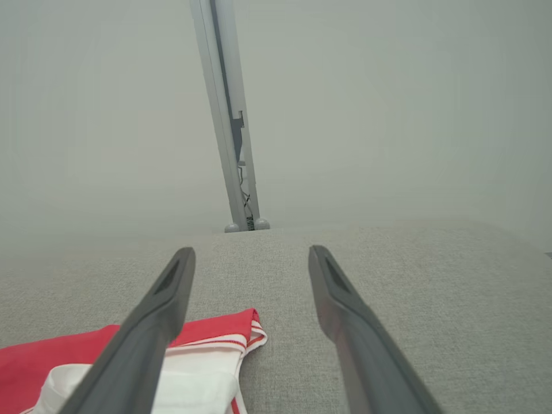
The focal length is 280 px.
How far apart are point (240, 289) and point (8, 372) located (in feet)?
0.642

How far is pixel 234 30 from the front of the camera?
556mm

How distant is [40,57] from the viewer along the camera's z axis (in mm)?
543

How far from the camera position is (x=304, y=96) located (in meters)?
0.604

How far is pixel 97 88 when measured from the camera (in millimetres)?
574

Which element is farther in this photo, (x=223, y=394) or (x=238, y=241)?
(x=238, y=241)

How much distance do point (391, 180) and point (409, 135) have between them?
4.04 inches

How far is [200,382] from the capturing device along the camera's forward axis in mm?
157

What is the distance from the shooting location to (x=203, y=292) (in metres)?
0.279

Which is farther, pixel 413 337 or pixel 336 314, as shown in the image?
pixel 413 337

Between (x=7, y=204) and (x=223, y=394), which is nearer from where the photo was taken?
(x=223, y=394)

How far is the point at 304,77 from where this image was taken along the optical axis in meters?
0.591

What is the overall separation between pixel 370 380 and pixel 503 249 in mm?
363

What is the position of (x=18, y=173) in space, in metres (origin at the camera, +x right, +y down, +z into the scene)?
(-0.627, -0.084, 0.631)

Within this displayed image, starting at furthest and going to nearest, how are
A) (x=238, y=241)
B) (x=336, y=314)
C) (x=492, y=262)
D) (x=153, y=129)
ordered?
(x=153, y=129), (x=238, y=241), (x=492, y=262), (x=336, y=314)

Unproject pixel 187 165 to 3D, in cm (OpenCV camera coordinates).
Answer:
(-20.5, -9.6, 65.0)

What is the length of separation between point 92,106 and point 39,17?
0.177m

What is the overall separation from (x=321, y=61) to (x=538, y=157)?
0.517 m

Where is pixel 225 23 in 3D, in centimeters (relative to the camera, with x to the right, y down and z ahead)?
(-9.6, -34.6, 55.2)

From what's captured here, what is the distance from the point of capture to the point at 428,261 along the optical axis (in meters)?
0.315

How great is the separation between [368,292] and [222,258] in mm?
170

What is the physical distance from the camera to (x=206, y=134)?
2.051ft

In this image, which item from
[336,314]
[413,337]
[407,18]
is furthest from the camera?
[407,18]
